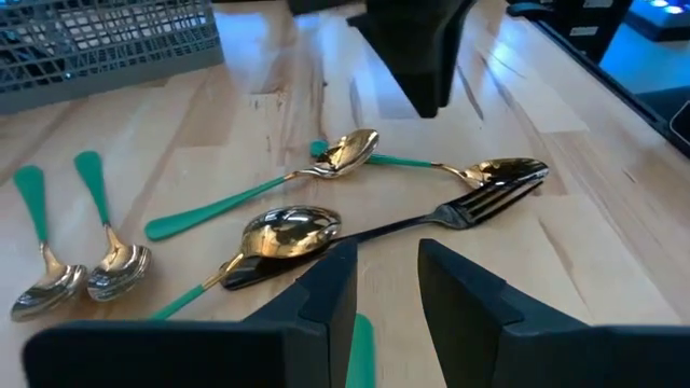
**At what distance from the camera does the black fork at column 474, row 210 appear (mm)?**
about 229 millimeters

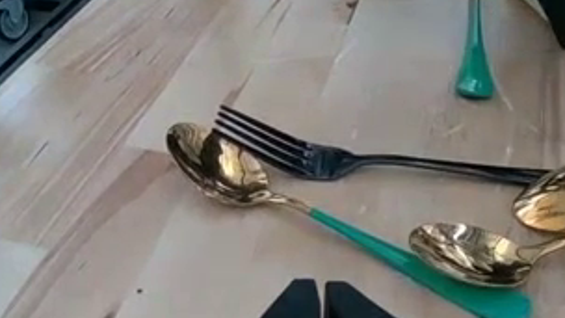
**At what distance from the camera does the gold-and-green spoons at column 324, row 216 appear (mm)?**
about 262 millimeters

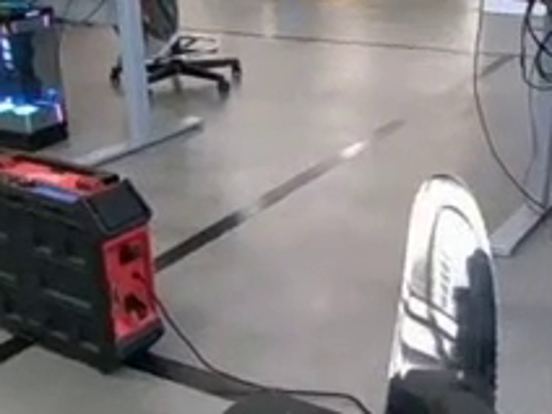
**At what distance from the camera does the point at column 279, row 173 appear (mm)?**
about 2969 millimeters

